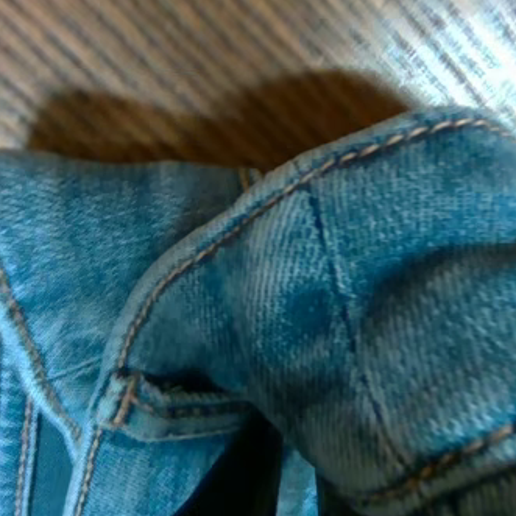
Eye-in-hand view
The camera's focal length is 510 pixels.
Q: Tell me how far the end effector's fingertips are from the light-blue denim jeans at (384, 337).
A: Around 38mm to the light-blue denim jeans at (384, 337).
